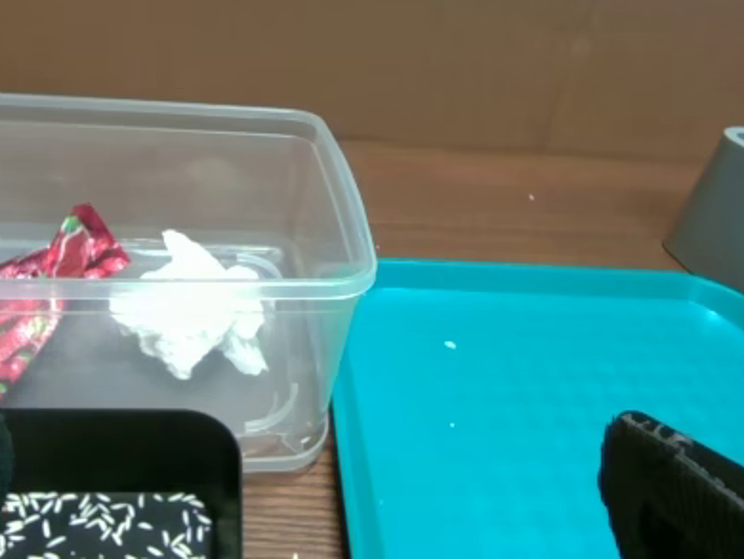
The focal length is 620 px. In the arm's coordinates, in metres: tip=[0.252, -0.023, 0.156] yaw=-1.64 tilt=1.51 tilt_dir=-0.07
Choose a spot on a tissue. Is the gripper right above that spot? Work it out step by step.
Tissue: at (189, 319)
Going straight down, the gripper lands: below the image
Error right in the image ≈ -0.035 m
Error up in the image ≈ 0.119 m
Image right, in the arm's axes = (cos(yaw), sin(yaw)) = (cos(-1.64), sin(-1.64)) = (-0.069, -0.998)
Image up, in the arm's axes = (-sin(yaw), cos(yaw)) = (0.998, -0.069)
Move = error right · image right + error up · image up = -0.035 · (-0.069, -0.998) + 0.119 · (0.998, -0.069) = (0.121, 0.027) m
Target = tip + move = (0.252, -0.023) + (0.121, 0.027) = (0.373, 0.004) m
Length of the move = √(0.121² + 0.027²) = 0.124 m
Lined up (within 0.02 m)? 0.124 ≥ 0.02, so no
